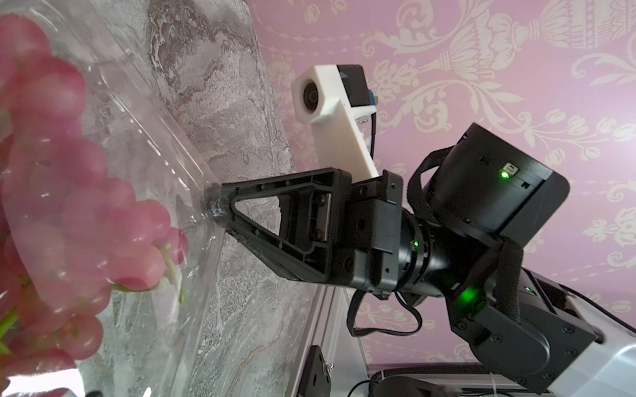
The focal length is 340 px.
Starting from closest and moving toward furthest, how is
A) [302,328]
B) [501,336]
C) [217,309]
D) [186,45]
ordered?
[501,336]
[217,309]
[186,45]
[302,328]

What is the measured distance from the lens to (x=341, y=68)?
0.237 m

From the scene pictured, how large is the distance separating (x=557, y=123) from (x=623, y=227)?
17.8cm

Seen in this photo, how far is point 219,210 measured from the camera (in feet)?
0.610

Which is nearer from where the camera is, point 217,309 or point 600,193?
point 217,309

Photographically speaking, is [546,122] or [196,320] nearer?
[196,320]

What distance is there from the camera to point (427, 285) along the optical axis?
0.790ft

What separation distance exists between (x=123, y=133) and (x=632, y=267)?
27.69 inches

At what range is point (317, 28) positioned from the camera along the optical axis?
0.519 metres

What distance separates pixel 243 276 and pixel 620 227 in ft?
1.818

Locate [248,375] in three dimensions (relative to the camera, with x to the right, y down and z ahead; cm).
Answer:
(-6.4, 15.0, 29.7)

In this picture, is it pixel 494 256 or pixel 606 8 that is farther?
pixel 606 8

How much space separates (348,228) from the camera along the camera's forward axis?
203 mm

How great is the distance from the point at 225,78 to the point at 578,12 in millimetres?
436

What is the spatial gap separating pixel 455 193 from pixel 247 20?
13.55 inches

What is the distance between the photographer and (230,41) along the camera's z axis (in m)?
0.380

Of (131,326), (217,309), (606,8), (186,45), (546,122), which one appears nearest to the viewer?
(131,326)

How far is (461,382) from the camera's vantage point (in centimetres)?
67.8

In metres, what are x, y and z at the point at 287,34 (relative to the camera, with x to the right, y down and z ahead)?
(-0.050, -0.234, 0.527)

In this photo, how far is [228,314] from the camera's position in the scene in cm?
28.1

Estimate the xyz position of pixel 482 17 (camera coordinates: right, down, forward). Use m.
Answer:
(0.207, -0.219, 0.487)

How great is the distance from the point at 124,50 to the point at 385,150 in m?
0.424

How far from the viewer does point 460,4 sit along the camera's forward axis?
1.593 feet
